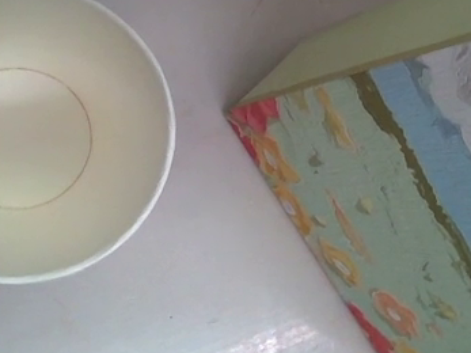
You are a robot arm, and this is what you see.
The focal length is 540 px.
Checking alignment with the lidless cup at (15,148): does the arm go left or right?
left
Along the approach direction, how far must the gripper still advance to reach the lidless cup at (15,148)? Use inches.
around 5.4 inches
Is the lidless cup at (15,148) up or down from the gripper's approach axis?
down
